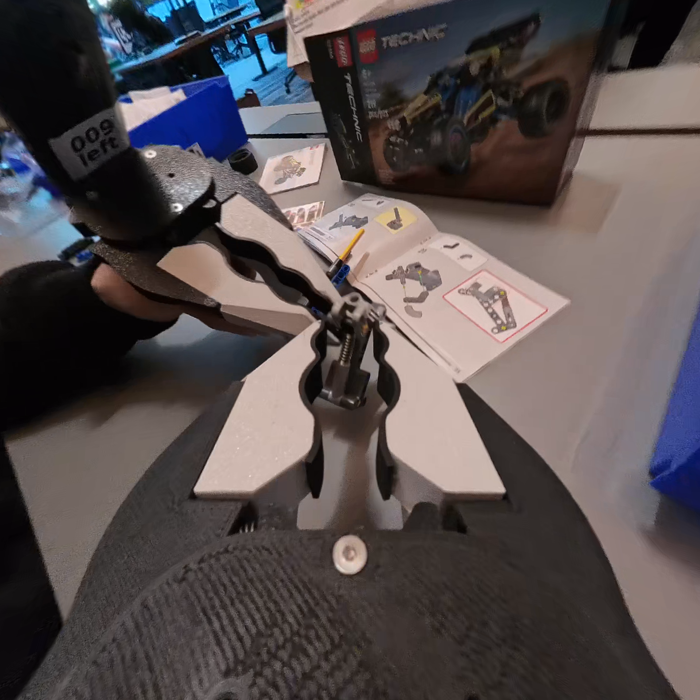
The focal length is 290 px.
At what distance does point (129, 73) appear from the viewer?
286.0 cm

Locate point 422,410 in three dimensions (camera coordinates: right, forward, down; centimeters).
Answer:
(2.1, 8.3, 1.7)

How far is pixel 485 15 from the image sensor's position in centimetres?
20.4

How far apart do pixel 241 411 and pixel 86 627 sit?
4.7cm

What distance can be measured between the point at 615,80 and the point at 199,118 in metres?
0.630

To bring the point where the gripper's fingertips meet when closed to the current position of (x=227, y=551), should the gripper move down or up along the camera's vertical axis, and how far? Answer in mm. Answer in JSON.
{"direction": "down", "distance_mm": 49}

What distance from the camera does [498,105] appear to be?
0.235m

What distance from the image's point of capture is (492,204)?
29.3 centimetres

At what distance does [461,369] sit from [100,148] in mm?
238

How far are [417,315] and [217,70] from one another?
4007mm

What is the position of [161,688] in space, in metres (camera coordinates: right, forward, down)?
(-0.024, 0.037, 0.043)

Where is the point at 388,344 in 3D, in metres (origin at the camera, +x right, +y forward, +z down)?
(0.015, 0.112, -0.002)

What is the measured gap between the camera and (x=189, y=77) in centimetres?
273.1

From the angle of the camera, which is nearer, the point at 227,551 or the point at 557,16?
the point at 227,551

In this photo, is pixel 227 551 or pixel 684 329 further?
pixel 684 329

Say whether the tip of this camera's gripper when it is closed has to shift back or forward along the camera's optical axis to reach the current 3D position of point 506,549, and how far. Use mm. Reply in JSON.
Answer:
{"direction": "back", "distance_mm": 99}

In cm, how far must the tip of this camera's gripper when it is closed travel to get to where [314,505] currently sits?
10.8

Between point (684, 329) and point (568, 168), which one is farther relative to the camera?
point (568, 168)

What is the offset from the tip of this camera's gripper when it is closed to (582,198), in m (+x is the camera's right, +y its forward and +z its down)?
(0.210, 0.113, -0.123)

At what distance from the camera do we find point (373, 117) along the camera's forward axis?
0.303 m

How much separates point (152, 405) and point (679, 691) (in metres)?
0.324

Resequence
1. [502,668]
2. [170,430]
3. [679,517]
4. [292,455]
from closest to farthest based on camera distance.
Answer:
[502,668] < [292,455] < [679,517] < [170,430]

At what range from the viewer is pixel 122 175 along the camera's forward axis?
160mm

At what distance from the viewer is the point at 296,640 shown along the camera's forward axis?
41 mm

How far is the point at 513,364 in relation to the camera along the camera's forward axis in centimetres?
19.1

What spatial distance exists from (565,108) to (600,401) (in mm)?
211

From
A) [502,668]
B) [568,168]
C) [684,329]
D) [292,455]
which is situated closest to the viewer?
[502,668]
